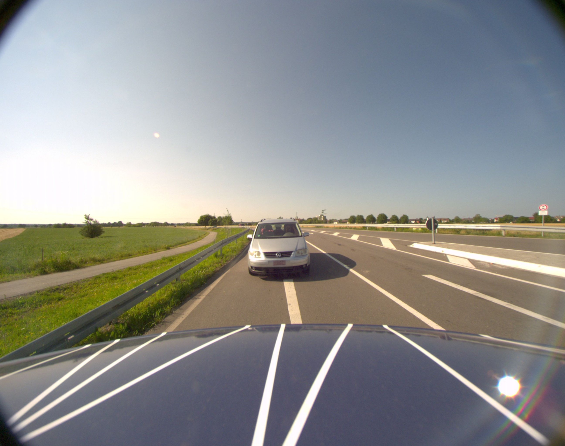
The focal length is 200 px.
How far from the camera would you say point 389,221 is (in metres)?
42.1

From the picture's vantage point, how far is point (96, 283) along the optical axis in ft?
26.9

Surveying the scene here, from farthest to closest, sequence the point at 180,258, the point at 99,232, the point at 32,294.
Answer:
1. the point at 99,232
2. the point at 180,258
3. the point at 32,294

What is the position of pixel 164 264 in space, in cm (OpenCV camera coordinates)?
(-781, 261, 1303)

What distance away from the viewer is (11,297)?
6.50 m

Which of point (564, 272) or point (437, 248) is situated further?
point (437, 248)

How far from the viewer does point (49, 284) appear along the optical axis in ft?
27.0

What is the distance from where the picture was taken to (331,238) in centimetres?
1634

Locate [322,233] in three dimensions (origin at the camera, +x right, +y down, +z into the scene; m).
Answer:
(4.10, 0.91, 20.83)

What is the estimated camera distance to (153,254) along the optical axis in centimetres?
1934

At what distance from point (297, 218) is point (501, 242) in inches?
2012

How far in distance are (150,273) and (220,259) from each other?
484cm

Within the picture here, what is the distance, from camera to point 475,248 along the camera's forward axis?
9.40 meters

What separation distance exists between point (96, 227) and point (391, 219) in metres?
75.8

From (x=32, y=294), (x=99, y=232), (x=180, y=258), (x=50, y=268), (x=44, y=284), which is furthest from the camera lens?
(x=99, y=232)

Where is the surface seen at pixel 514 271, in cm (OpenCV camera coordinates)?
(641, 128, 551)

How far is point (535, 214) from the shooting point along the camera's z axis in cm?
2004

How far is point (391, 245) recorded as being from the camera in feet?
37.0

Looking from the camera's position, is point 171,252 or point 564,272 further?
point 171,252

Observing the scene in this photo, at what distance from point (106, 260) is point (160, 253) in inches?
190

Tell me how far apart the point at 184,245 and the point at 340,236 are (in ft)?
73.1

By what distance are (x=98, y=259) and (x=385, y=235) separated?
22.3 metres

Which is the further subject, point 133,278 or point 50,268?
point 50,268
